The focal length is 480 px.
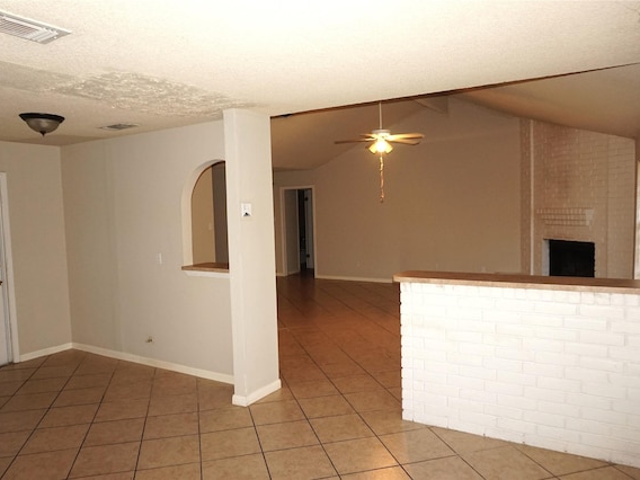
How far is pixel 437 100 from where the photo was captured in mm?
8515

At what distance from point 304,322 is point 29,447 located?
3742mm

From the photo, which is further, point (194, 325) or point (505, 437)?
point (194, 325)

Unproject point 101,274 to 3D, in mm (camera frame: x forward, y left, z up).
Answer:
(5138, 2358, -371)

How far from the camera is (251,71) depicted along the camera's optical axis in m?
2.62

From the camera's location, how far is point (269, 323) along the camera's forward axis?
157 inches

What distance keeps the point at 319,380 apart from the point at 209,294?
1.25 meters

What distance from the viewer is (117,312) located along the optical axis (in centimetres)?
501

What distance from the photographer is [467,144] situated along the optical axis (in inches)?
335

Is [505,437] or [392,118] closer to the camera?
[505,437]

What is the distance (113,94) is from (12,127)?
178cm

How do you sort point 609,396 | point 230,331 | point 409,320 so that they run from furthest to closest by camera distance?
point 230,331
point 409,320
point 609,396

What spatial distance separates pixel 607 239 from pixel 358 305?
3441 millimetres

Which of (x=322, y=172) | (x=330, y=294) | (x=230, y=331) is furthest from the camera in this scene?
(x=322, y=172)

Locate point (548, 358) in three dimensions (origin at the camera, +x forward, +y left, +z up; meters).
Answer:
(2.97, -1.39, -0.73)

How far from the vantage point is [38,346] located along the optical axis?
17.3 ft

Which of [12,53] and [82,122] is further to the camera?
[82,122]

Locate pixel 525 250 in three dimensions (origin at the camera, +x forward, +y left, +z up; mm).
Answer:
(7854, -3331, -173)

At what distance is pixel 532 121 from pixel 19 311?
7.38m

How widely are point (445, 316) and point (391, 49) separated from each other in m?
1.79

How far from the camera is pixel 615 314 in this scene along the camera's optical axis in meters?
2.77

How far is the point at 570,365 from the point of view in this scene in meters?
2.90

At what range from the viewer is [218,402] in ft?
12.6
